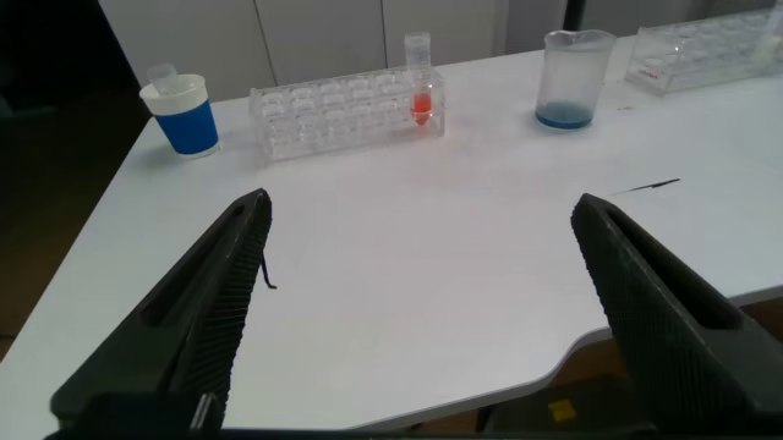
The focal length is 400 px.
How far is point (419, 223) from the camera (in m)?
0.396
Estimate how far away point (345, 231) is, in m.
0.395
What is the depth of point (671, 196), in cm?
39.7
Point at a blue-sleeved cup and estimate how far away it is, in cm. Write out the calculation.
Location: (180, 109)
Edges: (174, 93), (194, 157)
Span in pixels = √((194 - 174)² + (157 - 93)²) = 67 px
True span ≈ 8.6 cm
Distance from the camera = focal length × true span / span in pixels = 400 × 8.6 / 67 = 51.3 cm
